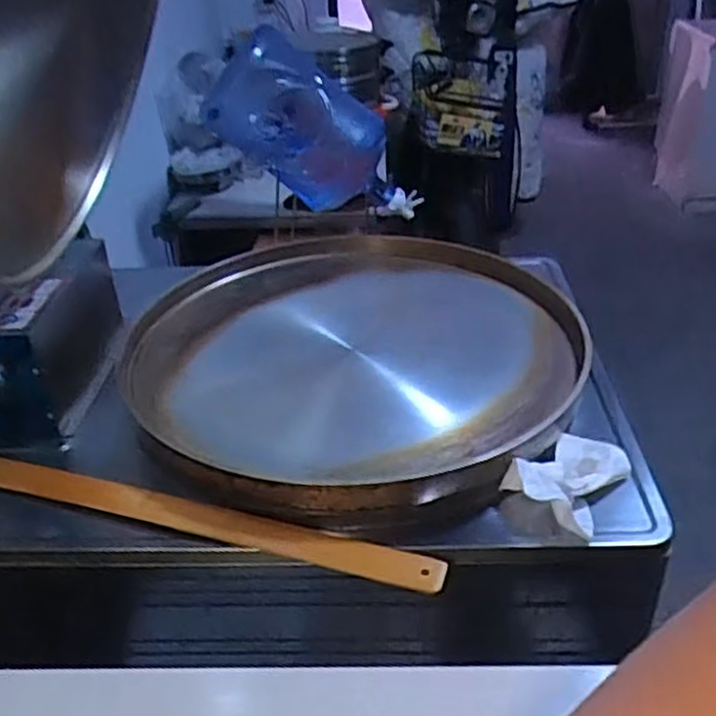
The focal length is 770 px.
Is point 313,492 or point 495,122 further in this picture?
point 495,122

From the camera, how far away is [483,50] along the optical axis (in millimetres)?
2340

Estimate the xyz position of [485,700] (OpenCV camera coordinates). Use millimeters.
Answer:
(83, 222, 497)

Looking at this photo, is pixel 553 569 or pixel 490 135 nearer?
pixel 553 569

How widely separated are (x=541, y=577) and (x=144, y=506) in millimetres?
408

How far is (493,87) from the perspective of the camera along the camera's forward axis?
2236 mm

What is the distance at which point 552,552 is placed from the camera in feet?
2.429

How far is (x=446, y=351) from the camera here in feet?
3.199

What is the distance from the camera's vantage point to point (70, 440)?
91.7 centimetres

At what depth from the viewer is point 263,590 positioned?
2.538ft

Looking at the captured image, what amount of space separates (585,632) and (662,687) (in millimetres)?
477

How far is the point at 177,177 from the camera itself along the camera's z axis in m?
2.017

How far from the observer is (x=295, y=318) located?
100.7 centimetres

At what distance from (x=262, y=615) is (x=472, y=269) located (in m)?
0.588

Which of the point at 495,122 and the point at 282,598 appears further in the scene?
the point at 495,122

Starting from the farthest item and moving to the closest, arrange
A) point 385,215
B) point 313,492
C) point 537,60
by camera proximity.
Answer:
point 537,60, point 385,215, point 313,492

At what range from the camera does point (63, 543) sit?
0.769 meters

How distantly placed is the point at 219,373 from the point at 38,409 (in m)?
0.212

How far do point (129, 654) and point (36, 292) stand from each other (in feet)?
1.403

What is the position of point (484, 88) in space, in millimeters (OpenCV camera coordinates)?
(370, -791, 2247)

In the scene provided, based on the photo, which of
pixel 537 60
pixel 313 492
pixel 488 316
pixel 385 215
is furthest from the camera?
pixel 537 60

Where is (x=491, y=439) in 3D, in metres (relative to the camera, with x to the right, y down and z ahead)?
(0.143, 0.087, 0.821)

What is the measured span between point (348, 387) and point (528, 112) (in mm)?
1895
